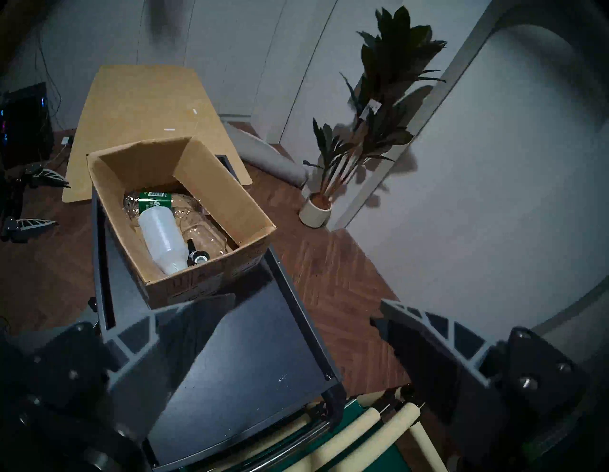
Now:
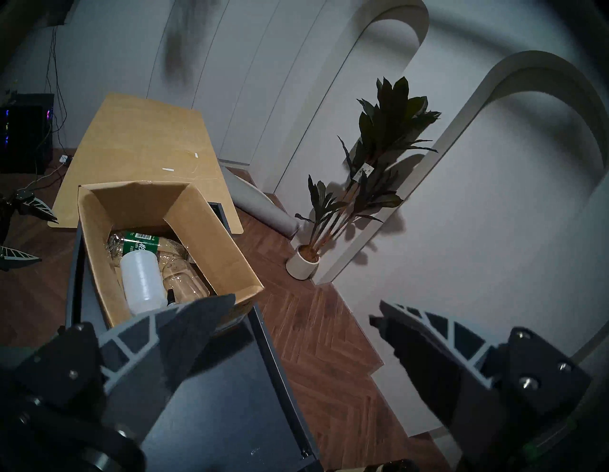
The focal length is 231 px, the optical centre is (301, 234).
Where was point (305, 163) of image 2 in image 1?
[308, 107]
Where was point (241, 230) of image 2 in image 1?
[250, 182]
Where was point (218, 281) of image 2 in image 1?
[233, 228]
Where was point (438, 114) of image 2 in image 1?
[444, 43]
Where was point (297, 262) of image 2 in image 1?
[310, 210]
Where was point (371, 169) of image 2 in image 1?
[378, 104]
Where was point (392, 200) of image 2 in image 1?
[402, 137]
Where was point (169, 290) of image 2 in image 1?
[189, 241]
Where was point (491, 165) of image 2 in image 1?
[502, 96]
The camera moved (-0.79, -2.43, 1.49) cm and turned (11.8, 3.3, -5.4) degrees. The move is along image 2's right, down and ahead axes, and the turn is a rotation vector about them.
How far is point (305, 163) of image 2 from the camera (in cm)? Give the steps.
Match in image 1: (308, 107)
Lens distortion: small
With the camera's turn undone = (308, 107) rotated by (-11.8, -3.3, 5.4) degrees = (303, 164)
Shift in x = 303 - 305 = -2 px, too small to triangulate
Depth ~ 246.5 cm
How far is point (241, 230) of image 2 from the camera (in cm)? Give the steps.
Match in image 1: (250, 182)
Lens distortion: small
With the camera's turn undone = (250, 182) rotated by (-11.8, -3.3, 5.4) degrees = (240, 225)
Shift in y = 225 - 230 = -5 px, too small to triangulate
Depth ~ 85.2 cm
